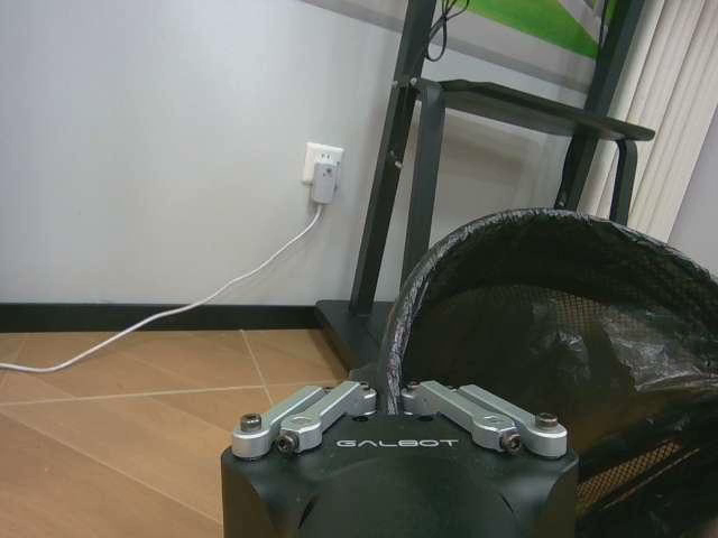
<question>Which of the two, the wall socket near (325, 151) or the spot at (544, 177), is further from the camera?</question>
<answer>Probably the spot at (544, 177).</answer>
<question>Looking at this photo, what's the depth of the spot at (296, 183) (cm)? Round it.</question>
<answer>It's roughly 95 cm from the lens.</answer>
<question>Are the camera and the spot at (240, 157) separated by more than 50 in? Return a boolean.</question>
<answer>False</answer>
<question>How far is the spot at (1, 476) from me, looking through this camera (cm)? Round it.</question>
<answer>About 53 cm from the camera.</answer>
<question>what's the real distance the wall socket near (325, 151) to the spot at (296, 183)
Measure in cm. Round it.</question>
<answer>It comes to 9 cm.</answer>
